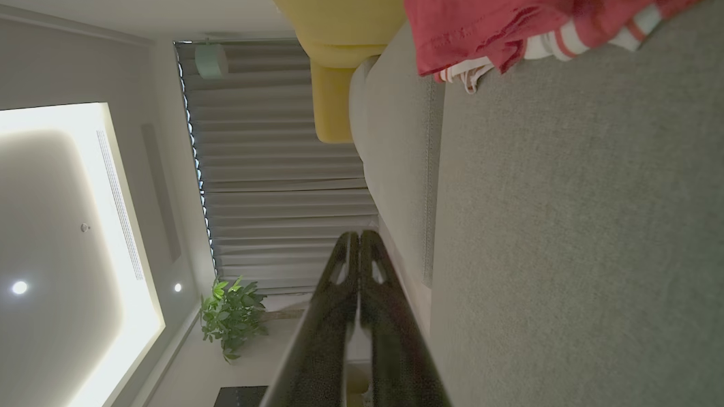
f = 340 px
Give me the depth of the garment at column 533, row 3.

0.13 m.

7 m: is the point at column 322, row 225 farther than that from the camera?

No.

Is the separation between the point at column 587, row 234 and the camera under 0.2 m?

Yes.

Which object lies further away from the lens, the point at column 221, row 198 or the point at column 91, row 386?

The point at column 221, row 198.

